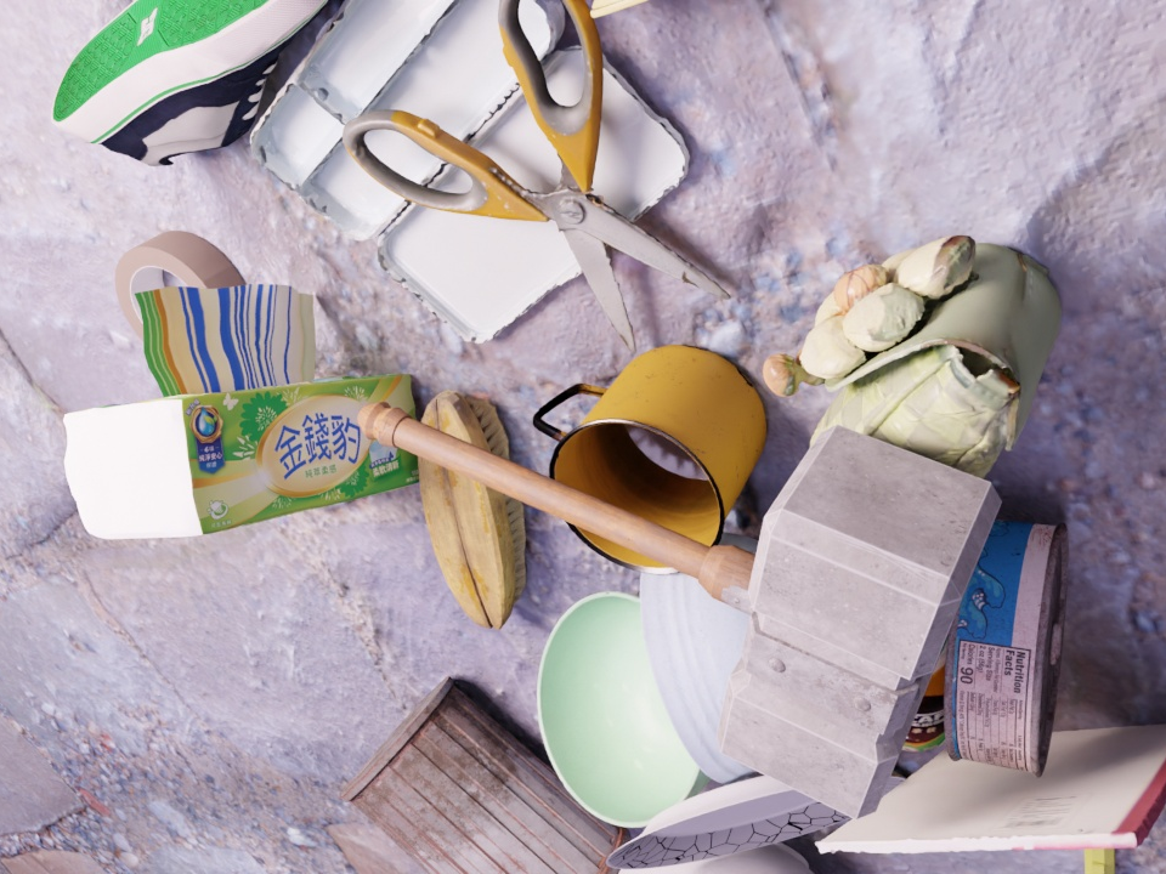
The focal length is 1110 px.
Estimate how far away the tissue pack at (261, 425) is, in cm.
68.8
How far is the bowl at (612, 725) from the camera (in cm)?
74.5
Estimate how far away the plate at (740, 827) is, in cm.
68.2
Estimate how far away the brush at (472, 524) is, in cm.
75.9
